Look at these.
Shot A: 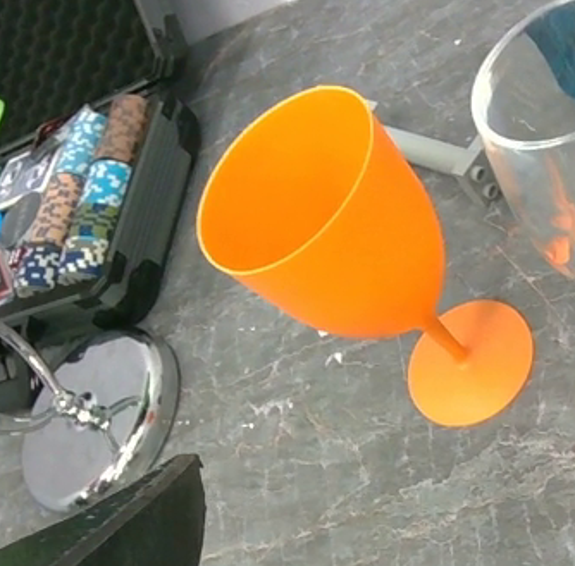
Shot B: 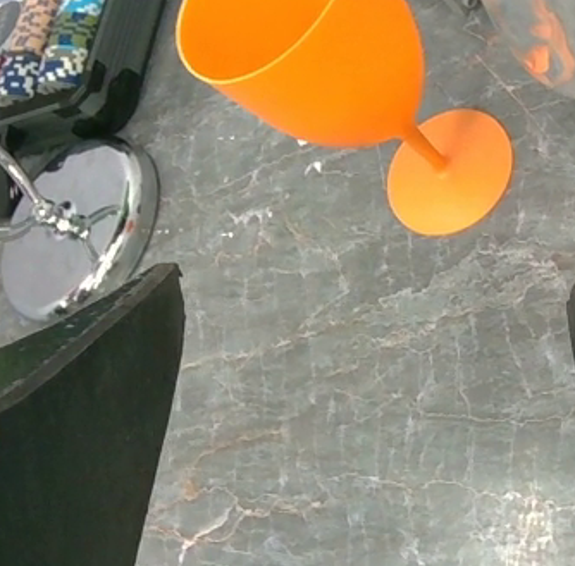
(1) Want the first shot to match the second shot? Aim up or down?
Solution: Down
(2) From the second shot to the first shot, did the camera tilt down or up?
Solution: Up
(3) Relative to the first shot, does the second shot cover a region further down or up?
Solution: Down
